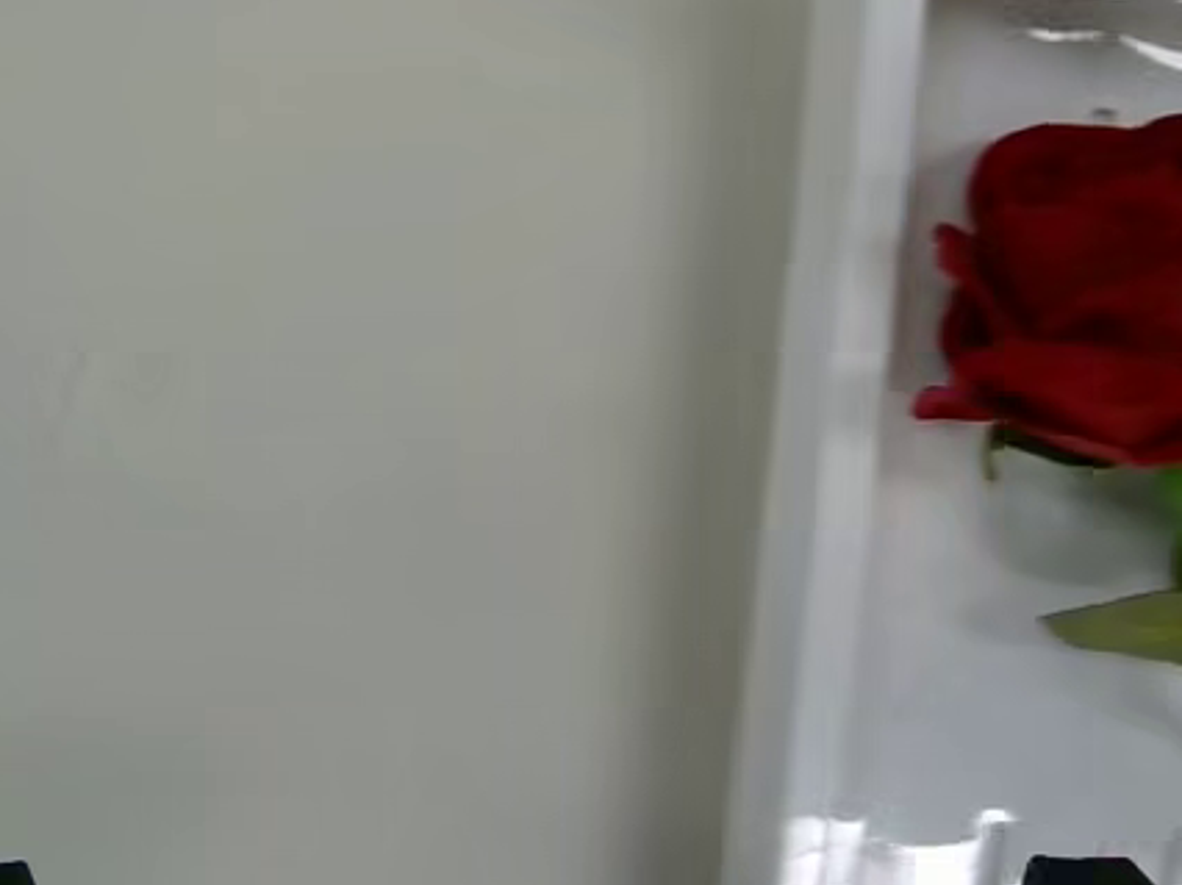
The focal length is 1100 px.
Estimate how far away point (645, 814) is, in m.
0.272
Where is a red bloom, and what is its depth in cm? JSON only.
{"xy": [1069, 287], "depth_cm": 21.1}
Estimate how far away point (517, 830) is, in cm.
27.0
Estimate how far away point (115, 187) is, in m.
0.239
